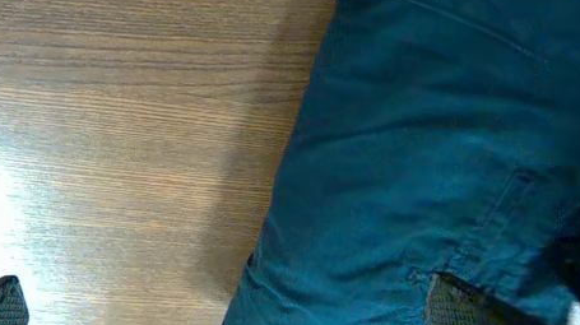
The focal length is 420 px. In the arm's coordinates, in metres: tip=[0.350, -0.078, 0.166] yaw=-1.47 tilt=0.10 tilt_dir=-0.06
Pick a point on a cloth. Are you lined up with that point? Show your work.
Cloth: pixel (459, 161)
Spot straight below the gripper: (223, 106)
Offset right in the picture ~ 0.136 m
Offset up in the picture ~ -0.021 m
Picture right, in the arm's axes = (cos(yaw), sin(yaw)) = (cos(-1.47), sin(-1.47)) = (0.101, -0.995)
Picture up, in the arm's axes = (-sin(yaw), cos(yaw)) = (0.995, 0.101)
Move = offset right * picture right + offset up * picture up = 0.136 * (0.101, -0.995) + (-0.021) * (0.995, 0.101) = (-0.007, -0.137) m
Goal = tip + move = (0.350, -0.078) + (-0.007, -0.137) = (0.343, -0.215) m
Distance to move = sqrt((-0.007)**2 + (-0.137)**2) = 0.137 m
Lined up (within 0.02 m)? 0.137 >= 0.02, so no
